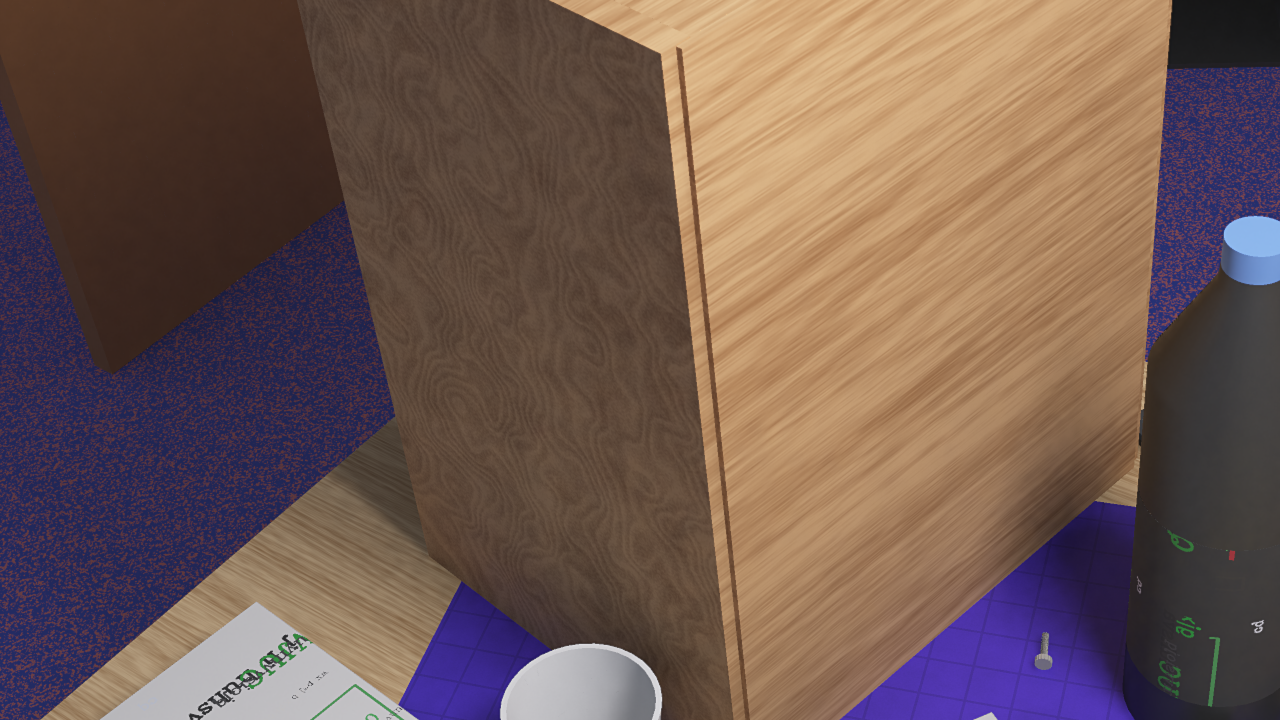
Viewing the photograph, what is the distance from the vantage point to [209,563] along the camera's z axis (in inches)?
89.46

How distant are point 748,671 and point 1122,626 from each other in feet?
0.82

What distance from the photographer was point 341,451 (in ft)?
7.84

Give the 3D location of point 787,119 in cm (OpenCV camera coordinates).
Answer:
(6.2, -10.1, 87.3)

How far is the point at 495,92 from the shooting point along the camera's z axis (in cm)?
91.5

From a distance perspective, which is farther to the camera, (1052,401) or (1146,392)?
(1052,401)

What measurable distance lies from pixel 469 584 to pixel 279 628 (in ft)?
0.43

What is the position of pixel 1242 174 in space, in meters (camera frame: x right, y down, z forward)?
(0.763, -0.235, 2.621)

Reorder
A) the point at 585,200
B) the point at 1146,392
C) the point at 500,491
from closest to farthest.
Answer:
the point at 585,200 → the point at 1146,392 → the point at 500,491

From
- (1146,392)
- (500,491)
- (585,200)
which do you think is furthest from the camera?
(500,491)

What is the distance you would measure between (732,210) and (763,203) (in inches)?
0.76

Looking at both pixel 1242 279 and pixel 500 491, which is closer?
pixel 1242 279

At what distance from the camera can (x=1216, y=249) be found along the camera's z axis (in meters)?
2.51

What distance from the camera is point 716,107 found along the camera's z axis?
32.93 inches

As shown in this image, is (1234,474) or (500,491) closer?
(1234,474)

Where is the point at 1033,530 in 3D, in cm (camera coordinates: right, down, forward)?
(22.9, 9.9, 120.3)

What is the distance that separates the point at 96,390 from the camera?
2521 millimetres

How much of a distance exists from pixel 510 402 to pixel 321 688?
0.639ft

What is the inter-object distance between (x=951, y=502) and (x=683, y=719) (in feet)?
0.61

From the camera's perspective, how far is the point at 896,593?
111.9cm

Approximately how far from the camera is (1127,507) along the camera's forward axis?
1237mm

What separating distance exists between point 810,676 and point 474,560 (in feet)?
0.75

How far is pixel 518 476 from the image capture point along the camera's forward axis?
1106 mm
